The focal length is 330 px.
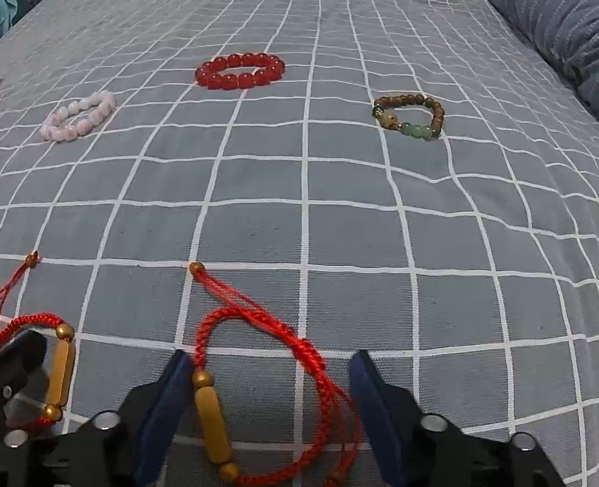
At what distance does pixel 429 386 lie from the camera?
0.12m

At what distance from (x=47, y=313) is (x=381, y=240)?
16.5 centimetres

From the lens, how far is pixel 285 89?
9.38 inches

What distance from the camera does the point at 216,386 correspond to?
0.11 meters

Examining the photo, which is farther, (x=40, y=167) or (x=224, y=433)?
(x=40, y=167)

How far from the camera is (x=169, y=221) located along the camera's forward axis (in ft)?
0.50

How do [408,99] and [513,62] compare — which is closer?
[408,99]

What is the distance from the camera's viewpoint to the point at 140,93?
23.8 cm

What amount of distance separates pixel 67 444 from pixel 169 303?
0.254ft

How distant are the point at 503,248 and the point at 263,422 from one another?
0.15 metres

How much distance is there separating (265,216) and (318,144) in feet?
0.22

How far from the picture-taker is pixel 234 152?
18.5 centimetres

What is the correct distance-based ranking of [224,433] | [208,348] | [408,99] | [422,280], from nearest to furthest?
[224,433] → [208,348] → [422,280] → [408,99]

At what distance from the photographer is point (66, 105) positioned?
0.24 meters

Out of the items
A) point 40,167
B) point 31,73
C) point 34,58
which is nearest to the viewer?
point 40,167

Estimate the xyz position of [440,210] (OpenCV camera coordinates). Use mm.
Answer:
(77, -19, 168)

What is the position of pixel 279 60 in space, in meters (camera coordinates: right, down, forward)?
(-0.015, -0.164, 0.260)

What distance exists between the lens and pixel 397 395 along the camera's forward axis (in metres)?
0.08

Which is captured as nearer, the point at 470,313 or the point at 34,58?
the point at 470,313

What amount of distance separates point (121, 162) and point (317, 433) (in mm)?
182

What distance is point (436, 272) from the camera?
14.4 cm

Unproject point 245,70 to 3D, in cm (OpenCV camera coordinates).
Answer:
(-4.5, -15.9, 26.7)

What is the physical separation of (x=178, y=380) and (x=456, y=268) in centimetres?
13.1
